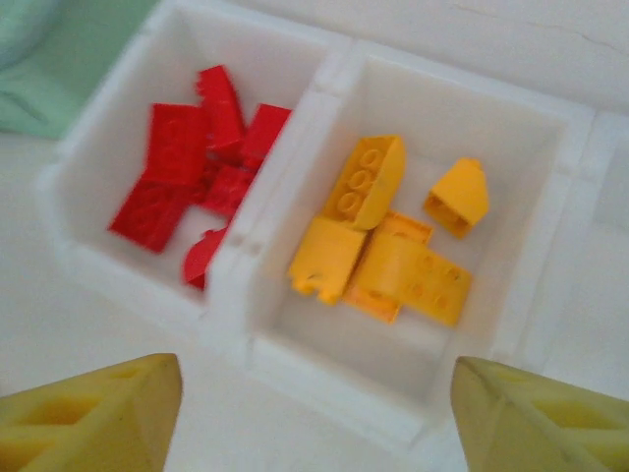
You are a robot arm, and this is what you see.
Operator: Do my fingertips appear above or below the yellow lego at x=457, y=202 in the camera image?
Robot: The fingertips appear below the yellow lego at x=457, y=202 in the camera image.
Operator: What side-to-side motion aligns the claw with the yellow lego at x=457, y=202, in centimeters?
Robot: Roughly 8 centimeters to the right for the yellow lego at x=457, y=202.
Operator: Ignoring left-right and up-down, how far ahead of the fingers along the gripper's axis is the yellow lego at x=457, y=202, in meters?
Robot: 0.13 meters ahead.
